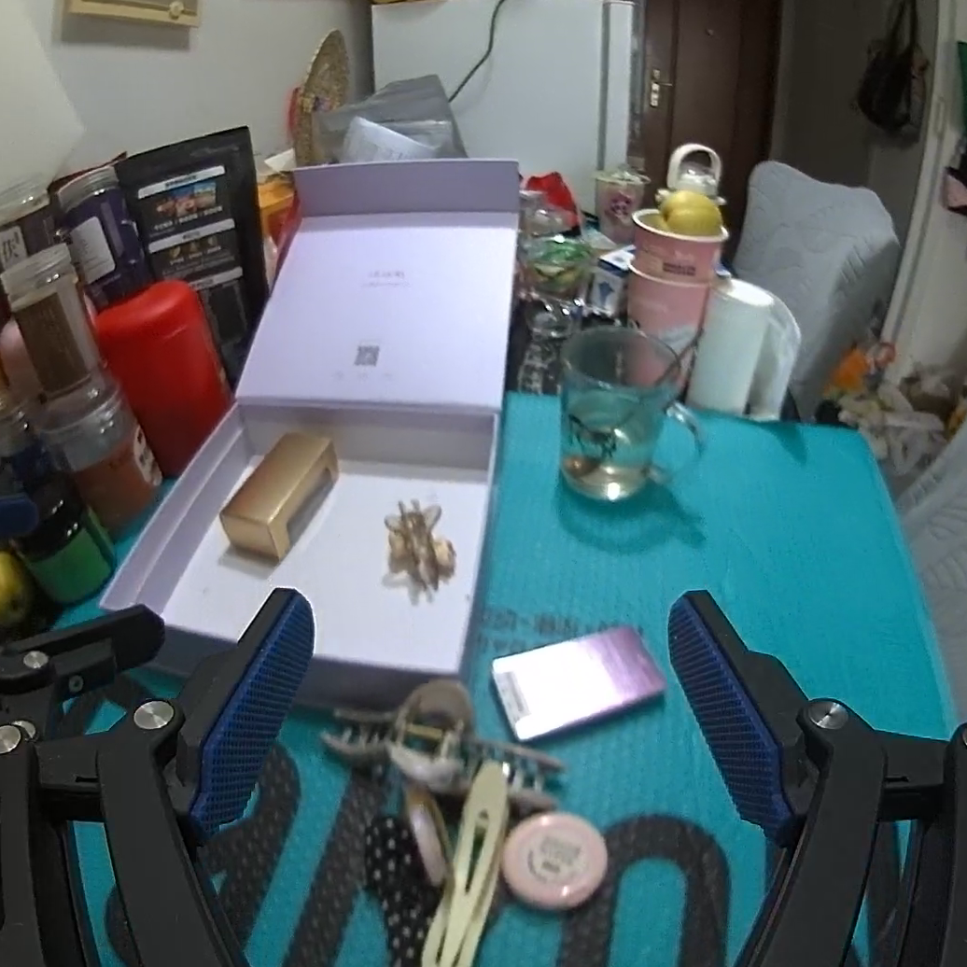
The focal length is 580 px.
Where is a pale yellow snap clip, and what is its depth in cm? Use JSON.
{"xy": [471, 876], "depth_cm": 20.7}
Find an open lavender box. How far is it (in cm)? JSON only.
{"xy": [205, 540], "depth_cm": 39.1}
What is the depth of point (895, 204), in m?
1.643
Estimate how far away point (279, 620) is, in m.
0.102
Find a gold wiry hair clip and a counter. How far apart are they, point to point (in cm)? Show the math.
Gold wiry hair clip: at (417, 542), depth ≈ 36.0 cm
Counter: at (784, 550), depth ≈ 38.1 cm
Gap across the image ≈ 26.5 cm
Depth gap = 38.1 - 36.0 = 2.1 cm
Total distance = √(gap across the image² + depth gap²) = √(26.5² + 2.1²) = 26.6 cm
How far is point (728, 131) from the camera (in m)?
3.207
